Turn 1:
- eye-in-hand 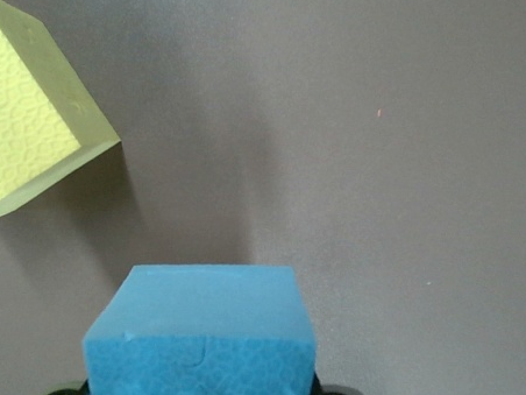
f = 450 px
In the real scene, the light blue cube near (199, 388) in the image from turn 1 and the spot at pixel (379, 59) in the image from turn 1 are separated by 16.3 centimetres, point to point.
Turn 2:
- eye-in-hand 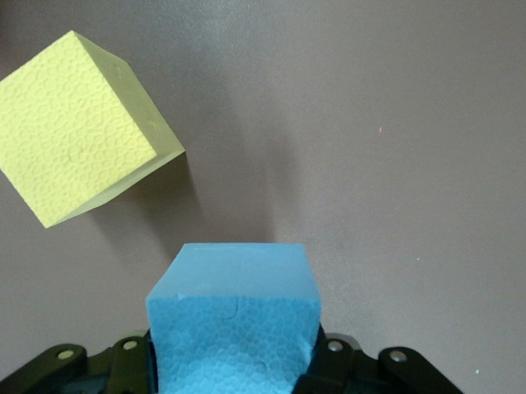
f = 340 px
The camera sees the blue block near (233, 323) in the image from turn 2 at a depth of 11.3 centimetres.
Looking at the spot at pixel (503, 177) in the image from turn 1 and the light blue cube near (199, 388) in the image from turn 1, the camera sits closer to the light blue cube near (199, 388) in the image from turn 1.
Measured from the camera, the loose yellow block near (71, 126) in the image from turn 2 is 14.2 centimetres away.
